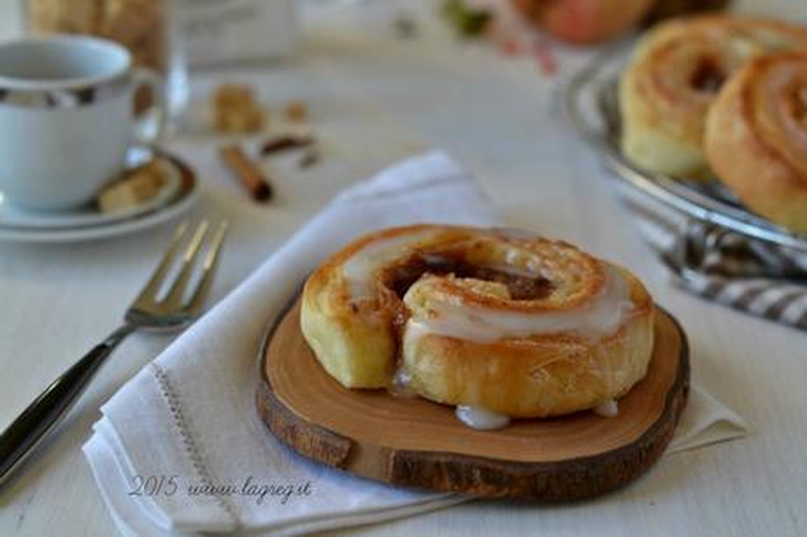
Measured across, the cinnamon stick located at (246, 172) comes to 0.8 centimeters.
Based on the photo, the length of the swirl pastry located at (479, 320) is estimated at 9.4 centimeters.
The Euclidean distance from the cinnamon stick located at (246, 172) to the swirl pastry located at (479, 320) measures 21.3 centimeters.
